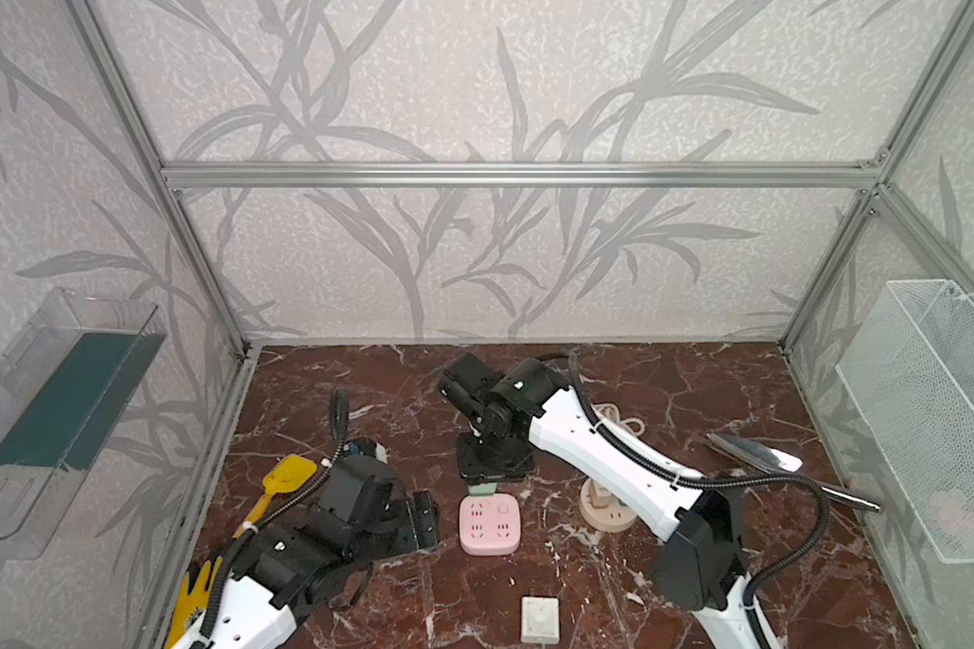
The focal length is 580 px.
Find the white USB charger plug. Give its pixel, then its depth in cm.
(539, 618), 84.4 cm
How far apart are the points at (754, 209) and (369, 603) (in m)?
0.954
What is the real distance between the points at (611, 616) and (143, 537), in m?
0.764
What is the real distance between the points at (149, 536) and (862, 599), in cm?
115.1
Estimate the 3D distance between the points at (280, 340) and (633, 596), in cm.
89.7
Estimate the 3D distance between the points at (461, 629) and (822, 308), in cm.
93.8
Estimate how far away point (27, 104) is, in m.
0.716
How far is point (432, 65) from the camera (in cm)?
85.9
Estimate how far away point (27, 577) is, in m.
0.719
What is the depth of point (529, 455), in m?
0.794
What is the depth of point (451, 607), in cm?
88.2
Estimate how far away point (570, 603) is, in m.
0.886
